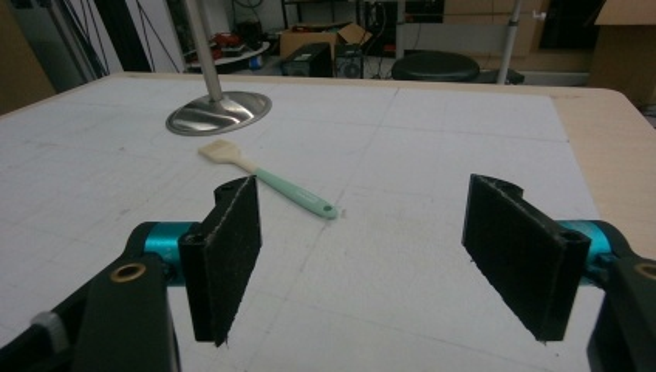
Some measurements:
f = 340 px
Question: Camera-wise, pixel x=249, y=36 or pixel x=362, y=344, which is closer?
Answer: Pixel x=362, y=344, by the look of it.

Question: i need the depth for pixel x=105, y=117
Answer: Roughly 50.8cm from the viewpoint.

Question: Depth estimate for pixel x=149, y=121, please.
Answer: Roughly 47.8cm.

